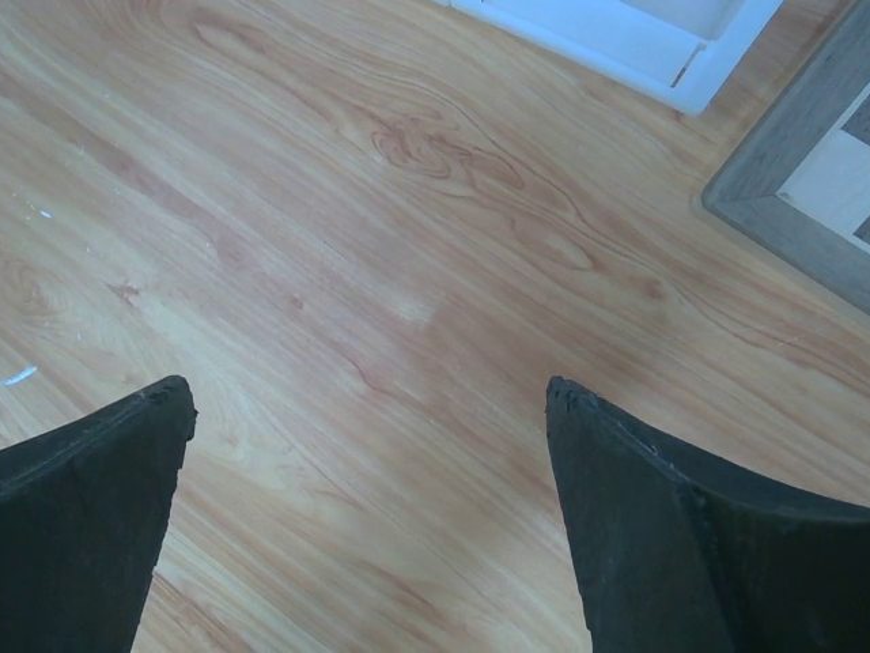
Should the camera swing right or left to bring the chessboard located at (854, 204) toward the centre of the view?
right
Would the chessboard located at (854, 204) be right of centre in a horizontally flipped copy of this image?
no
